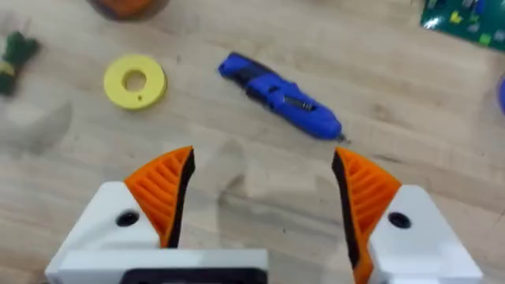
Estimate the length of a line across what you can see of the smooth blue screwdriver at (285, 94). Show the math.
Physical size ≈ 5.3 cm
Edge pixels: (274, 113), (293, 83)
Apparent size = √((293 − 274)² + (113 − 83)²) = 36 px
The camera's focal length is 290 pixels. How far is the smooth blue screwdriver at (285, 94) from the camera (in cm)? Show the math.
Distance = focal length × physical size / apparent size = 290 × 5.3 / 36 = 42.7 cm
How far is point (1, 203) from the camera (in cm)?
40.7
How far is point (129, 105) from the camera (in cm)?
43.1
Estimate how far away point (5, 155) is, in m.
0.42
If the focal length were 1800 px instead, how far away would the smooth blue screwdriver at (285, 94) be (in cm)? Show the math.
Distance = focal length × physical size / apparent size = 1800 × 5.3 / 36 = 265.0 cm
